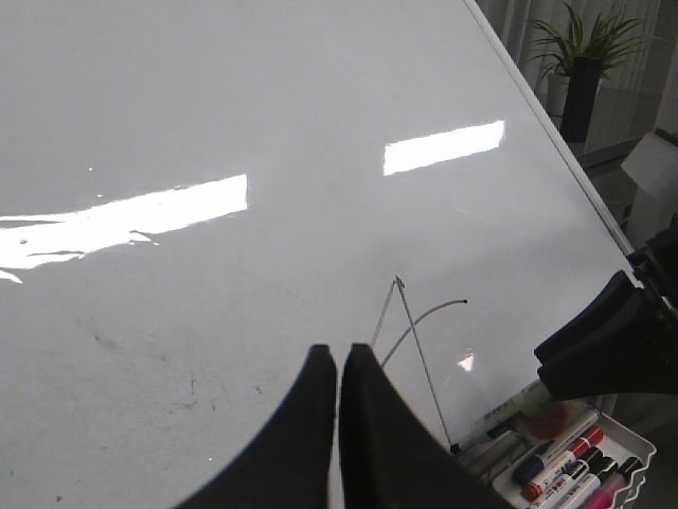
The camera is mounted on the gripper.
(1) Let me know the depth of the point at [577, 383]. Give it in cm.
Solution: 29.4
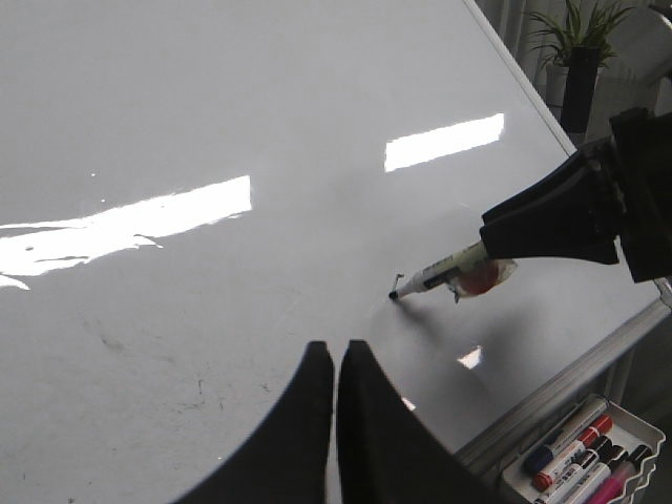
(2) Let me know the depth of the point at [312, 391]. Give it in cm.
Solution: 8.8
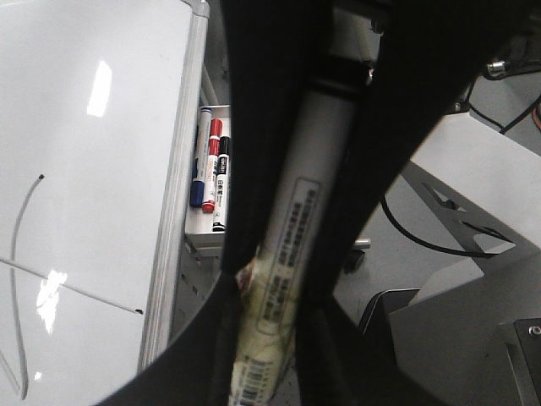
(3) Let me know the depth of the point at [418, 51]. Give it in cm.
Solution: 7.5
